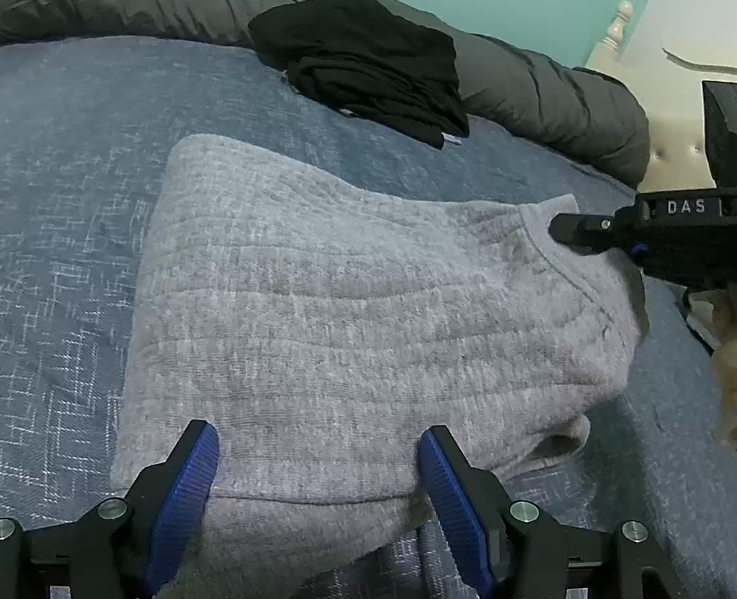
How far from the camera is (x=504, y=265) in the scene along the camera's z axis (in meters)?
0.195

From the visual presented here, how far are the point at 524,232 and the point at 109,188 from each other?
264 millimetres

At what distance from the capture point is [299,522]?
0.301 ft

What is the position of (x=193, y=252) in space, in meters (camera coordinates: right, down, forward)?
(-0.059, -0.017, 0.127)

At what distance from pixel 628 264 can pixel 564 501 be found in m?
0.145

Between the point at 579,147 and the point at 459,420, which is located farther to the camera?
the point at 579,147

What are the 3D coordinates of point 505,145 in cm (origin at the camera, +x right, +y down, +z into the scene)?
(27.0, -29.5, 70.1)

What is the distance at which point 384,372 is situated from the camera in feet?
0.414

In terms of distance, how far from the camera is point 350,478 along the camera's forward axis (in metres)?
0.101

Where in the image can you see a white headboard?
(665, 68)

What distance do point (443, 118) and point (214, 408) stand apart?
23.78 inches

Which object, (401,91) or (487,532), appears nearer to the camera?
(487,532)

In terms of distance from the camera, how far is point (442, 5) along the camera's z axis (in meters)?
0.832

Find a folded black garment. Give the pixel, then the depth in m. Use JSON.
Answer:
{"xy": [369, 63], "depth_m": 0.512}

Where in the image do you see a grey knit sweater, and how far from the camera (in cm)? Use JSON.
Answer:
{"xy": [350, 320], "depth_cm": 13.3}

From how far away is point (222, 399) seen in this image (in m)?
0.103

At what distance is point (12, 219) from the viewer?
0.173m

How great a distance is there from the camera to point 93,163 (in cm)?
23.8

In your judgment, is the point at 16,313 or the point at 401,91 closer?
the point at 16,313

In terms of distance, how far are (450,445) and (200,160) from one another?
0.163 metres
